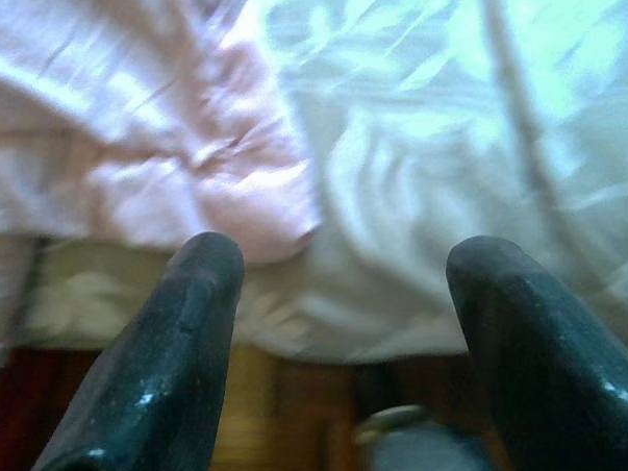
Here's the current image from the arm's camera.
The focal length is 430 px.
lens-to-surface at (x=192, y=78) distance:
21.0 centimeters
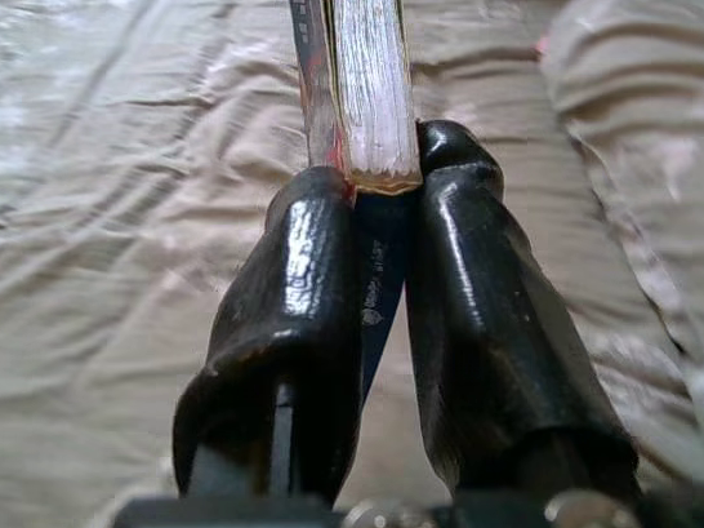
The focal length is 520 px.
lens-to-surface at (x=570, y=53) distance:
52.9 centimeters
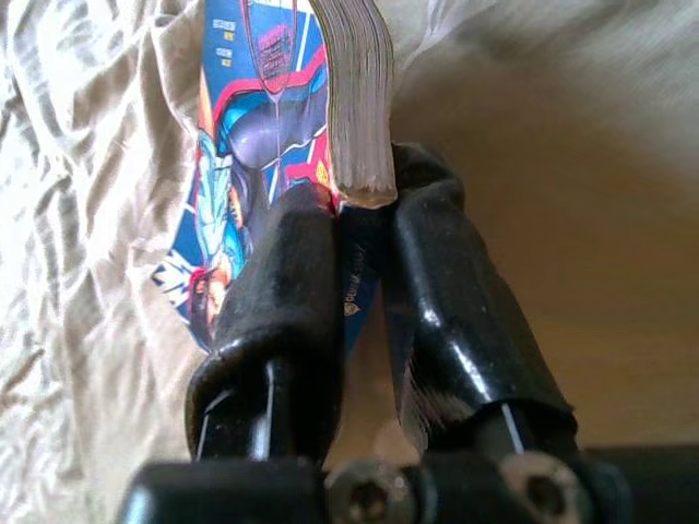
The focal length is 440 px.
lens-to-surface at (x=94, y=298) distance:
31.7 centimeters
